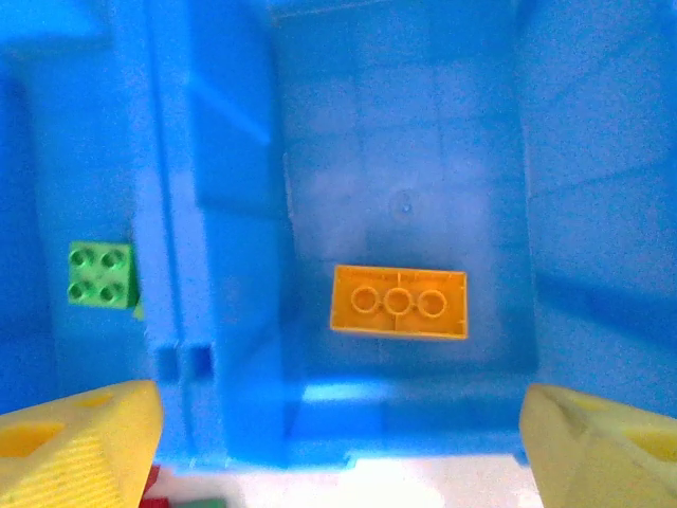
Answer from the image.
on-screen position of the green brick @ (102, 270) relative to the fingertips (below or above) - above
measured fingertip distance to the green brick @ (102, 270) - 160 millimeters
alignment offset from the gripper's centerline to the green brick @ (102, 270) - 117 millimeters to the left / 25 millimeters down
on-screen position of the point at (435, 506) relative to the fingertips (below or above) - below
